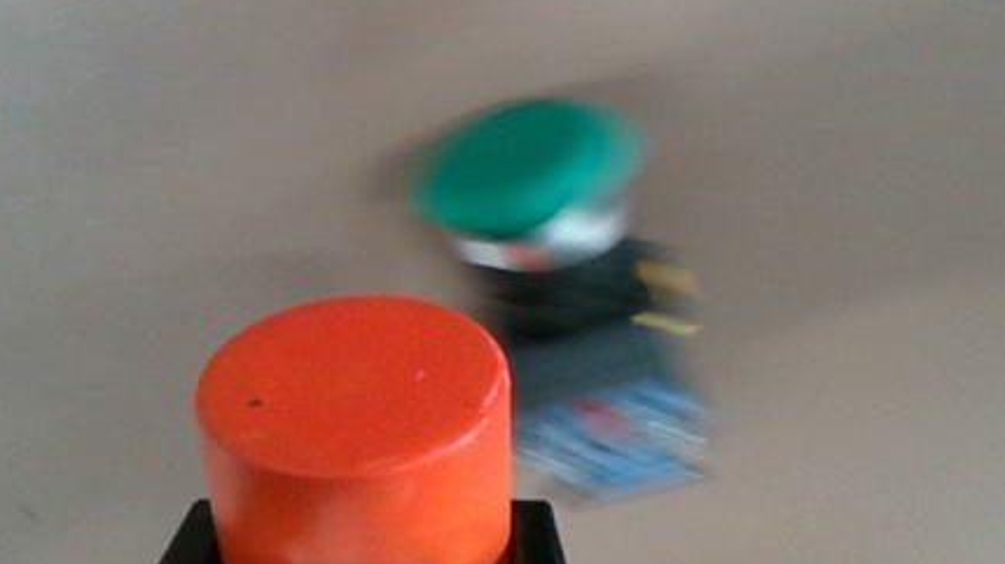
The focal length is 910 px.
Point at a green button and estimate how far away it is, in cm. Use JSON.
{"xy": [529, 160], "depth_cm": 16.6}
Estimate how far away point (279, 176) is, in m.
0.193
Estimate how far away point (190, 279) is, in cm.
20.5
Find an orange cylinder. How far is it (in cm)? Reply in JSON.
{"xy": [354, 415], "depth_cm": 12.2}
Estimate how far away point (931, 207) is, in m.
0.192
